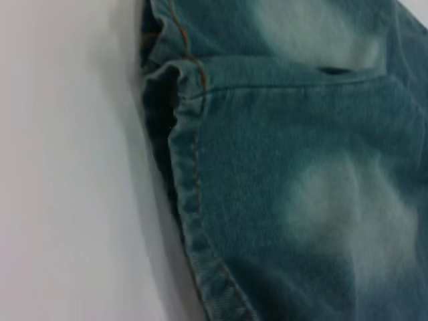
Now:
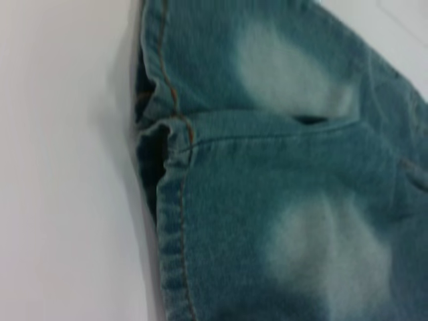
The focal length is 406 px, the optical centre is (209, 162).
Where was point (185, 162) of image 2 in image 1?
[198, 111]
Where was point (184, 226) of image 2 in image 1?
[198, 183]
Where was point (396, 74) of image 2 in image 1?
[424, 30]
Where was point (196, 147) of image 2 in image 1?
[210, 95]
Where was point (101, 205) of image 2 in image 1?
[105, 157]
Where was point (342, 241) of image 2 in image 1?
[366, 204]
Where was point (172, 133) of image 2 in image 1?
[182, 76]
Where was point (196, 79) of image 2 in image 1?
[208, 23]
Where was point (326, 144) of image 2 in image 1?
[351, 97]
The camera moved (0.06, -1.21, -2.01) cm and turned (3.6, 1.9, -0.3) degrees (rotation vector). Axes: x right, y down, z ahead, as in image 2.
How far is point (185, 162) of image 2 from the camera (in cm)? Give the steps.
Same point in image 1: (198, 111)
Lens distortion: small
With the camera's turn undone = (198, 111) rotated by (-3.6, -1.9, 0.3) degrees = (185, 137)
Shift in y = 137 - 162 = -25 px
Pixels from centre = 137 - 162 = -25 px
Depth = (focal length · move down - pixels from centre · move ahead) / shift = (406 · (-1.21) - (-25) · (-2.01)) / (-25) = (-491.26 - 50.25) / (-25) = -541.51 / (-25) = 21.7 cm
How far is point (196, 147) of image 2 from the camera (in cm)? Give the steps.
Same point in image 1: (210, 95)
Lens distortion: small
With the camera's turn undone = (210, 95) rotated by (-3.6, -1.9, 0.3) degrees = (197, 121)
Shift in y = 121 - 147 = -26 px
Pixels from centre = 121 - 162 = -41 px
Depth = (focal length · move down - pixels from centre · move ahead) / shift = (406 · (-1.21) - (-41) · (-2.01)) / (-26) = (-491.26 - 82.41) / (-26) = -573.67 / (-26) = 22.1 cm
